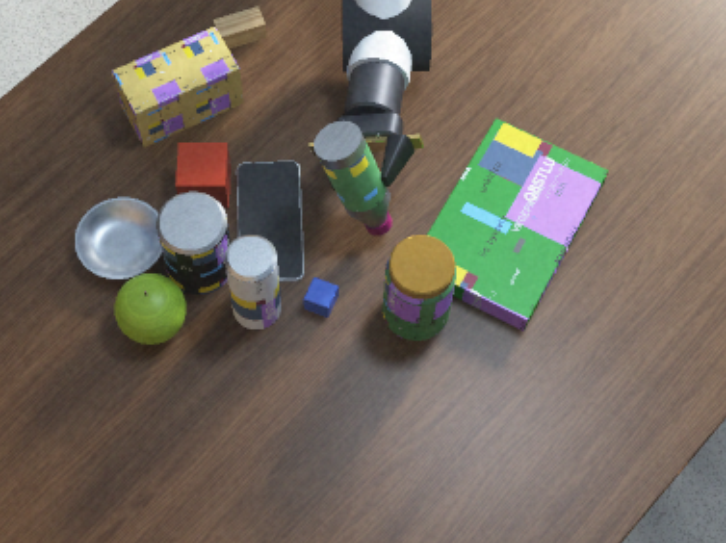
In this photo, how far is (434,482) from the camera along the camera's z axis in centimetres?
140.0

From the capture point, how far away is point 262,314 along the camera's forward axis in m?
1.43

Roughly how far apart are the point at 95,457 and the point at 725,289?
706mm

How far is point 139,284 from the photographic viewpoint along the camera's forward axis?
55.65 inches

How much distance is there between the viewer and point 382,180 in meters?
1.42

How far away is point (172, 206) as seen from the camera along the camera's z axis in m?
1.41

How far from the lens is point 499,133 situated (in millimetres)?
1541

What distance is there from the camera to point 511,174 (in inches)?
59.80

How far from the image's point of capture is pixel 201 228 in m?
1.40

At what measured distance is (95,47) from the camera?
1.62 meters

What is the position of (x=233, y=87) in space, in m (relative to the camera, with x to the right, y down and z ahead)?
(-0.149, -0.212, 1.548)

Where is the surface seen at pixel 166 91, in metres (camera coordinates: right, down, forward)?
(-0.220, -0.202, 1.504)

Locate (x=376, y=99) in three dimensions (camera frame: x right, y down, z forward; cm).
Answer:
(1.4, -18.6, 145.6)
